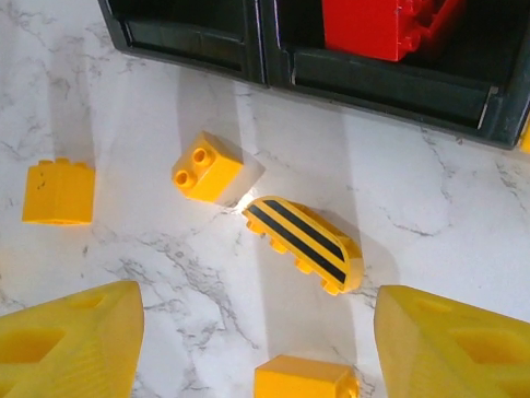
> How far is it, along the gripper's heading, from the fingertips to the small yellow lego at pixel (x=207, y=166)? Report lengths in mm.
142 millimeters from the fingertips.
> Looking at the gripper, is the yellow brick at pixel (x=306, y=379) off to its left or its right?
It's right for the yellow brick at pixel (x=306, y=379).
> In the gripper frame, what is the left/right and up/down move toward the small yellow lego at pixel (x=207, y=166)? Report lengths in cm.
Move 3.0 centimeters left and 4.2 centimeters down.
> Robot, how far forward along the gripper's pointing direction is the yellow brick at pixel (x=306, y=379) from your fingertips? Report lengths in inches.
The yellow brick at pixel (x=306, y=379): 2.3 inches.
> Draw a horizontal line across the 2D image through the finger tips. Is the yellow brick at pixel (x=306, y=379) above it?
No.
